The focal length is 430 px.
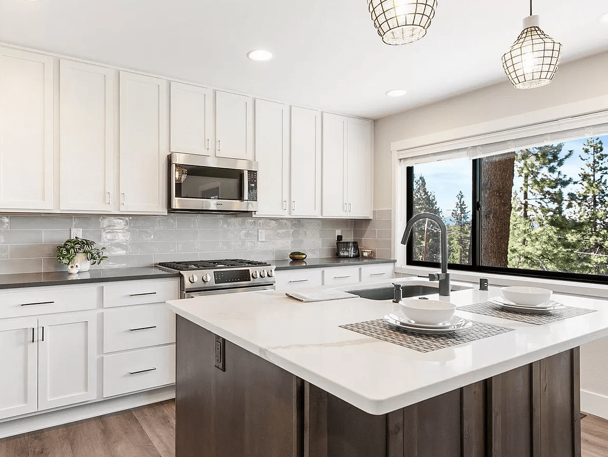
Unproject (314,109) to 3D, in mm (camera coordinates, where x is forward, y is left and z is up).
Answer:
(4118, -89, 1141)

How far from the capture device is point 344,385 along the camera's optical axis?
34.8 inches

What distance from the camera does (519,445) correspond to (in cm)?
164

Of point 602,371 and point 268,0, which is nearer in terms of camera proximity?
point 268,0

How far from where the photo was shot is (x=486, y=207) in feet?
12.3

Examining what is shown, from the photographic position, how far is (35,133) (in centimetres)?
267

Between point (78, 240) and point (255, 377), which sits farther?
point (78, 240)

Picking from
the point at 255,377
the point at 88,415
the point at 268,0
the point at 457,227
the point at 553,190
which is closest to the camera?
the point at 255,377

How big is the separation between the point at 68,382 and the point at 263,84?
99.8 inches

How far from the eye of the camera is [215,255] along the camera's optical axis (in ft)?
12.5

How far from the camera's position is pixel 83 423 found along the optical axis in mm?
2620

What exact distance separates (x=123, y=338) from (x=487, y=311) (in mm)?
2212

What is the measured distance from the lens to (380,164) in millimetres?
4562

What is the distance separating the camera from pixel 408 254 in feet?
14.5

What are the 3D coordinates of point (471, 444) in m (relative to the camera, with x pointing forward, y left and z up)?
(1.43, -0.55, -0.71)

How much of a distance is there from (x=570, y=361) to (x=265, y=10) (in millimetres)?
2214

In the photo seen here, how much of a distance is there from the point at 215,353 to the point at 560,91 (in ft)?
9.85

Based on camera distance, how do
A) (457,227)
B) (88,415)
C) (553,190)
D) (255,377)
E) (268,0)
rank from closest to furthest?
(255,377) → (268,0) → (88,415) → (553,190) → (457,227)

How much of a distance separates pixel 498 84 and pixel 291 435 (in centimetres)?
330

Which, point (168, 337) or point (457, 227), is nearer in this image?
point (168, 337)

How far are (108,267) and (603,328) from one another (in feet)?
10.0

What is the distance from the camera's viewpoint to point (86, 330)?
2.62 metres

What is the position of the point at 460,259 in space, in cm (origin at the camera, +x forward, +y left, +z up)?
(394, -140, -28)
